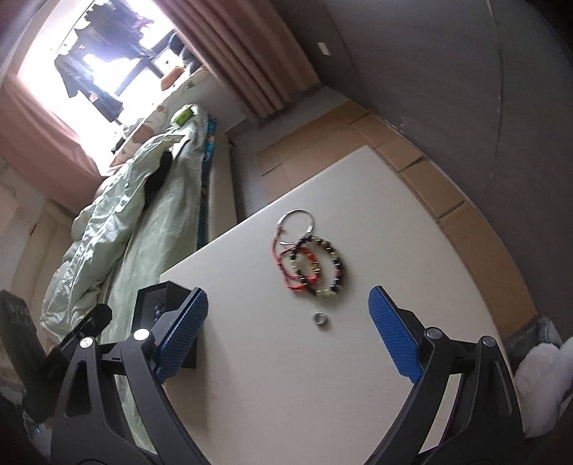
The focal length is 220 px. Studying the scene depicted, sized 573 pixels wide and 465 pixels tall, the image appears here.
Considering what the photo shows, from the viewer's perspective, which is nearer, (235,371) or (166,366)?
(166,366)

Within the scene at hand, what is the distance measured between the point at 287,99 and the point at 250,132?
0.394m

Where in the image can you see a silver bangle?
(297, 216)

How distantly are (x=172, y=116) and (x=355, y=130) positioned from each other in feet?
4.382

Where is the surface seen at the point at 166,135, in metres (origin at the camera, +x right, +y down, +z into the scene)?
(-0.472, -0.368, 0.712)

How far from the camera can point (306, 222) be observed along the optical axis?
0.273m

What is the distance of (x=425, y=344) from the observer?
0.206 ft

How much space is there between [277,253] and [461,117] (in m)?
0.589

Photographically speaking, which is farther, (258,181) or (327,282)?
(258,181)

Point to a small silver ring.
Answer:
(319, 318)

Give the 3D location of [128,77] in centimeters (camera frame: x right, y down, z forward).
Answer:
(-183.1, -174.9, 156.5)

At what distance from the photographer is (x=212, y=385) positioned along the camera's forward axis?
21.7cm

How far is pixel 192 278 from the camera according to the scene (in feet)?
1.106

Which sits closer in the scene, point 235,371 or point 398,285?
point 398,285

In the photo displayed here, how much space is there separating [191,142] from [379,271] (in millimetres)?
985

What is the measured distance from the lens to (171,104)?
4.266 feet

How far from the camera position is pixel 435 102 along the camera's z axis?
0.458 metres

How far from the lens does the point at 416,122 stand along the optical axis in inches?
25.37

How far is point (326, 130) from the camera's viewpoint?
1.116 metres
